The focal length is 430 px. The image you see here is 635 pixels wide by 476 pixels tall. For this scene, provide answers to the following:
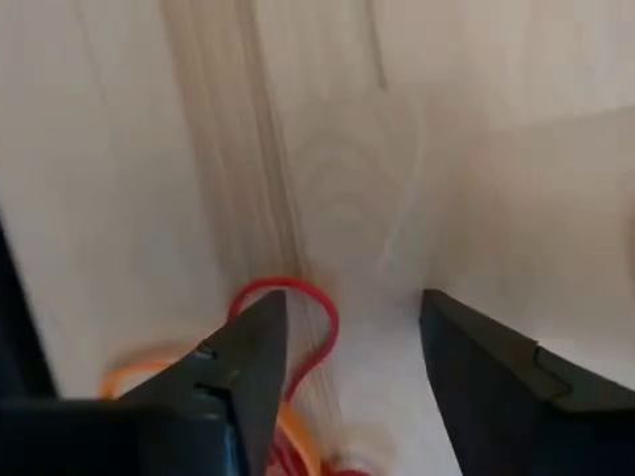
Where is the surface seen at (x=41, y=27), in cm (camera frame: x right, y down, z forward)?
(-7.5, -5.7, 11.6)

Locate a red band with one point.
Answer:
(294,302)

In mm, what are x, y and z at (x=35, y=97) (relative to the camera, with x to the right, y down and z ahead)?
(-80, -40, 121)

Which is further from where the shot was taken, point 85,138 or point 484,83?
point 85,138

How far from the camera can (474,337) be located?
7.4 centimetres

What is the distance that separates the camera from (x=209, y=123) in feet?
0.37

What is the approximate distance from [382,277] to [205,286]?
0.05m

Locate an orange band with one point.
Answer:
(142, 373)

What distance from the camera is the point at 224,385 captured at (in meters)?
0.06

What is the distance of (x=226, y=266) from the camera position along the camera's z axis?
12.1cm

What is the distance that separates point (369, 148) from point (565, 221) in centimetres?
4.9

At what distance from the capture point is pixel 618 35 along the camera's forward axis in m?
0.09

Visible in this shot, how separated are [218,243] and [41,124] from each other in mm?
62

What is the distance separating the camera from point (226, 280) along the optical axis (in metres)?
0.12

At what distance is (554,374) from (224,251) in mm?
85

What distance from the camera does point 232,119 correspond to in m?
0.11

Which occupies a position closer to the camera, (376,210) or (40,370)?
(376,210)

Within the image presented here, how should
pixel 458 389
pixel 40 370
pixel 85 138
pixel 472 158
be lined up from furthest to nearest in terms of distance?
pixel 40 370
pixel 85 138
pixel 472 158
pixel 458 389

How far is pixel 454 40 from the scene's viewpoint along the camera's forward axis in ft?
0.32
